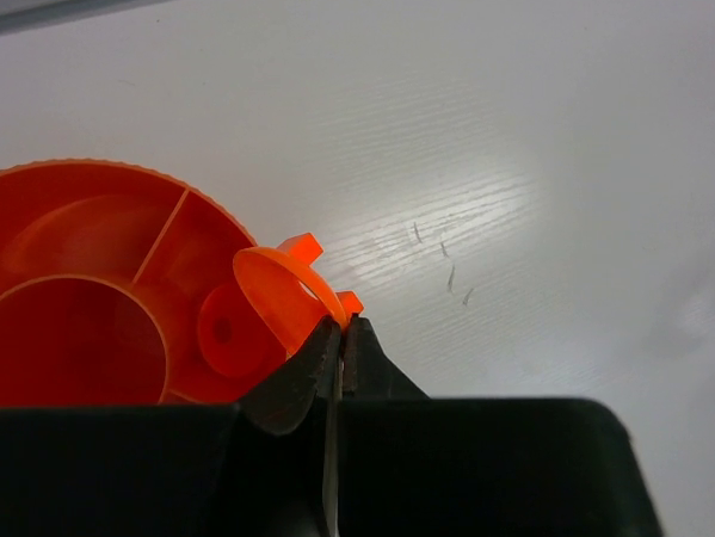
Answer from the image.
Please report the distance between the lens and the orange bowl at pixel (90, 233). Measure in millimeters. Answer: 248 mm.
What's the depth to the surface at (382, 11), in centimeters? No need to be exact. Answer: 30 cm.
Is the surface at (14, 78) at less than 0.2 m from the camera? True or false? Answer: False.
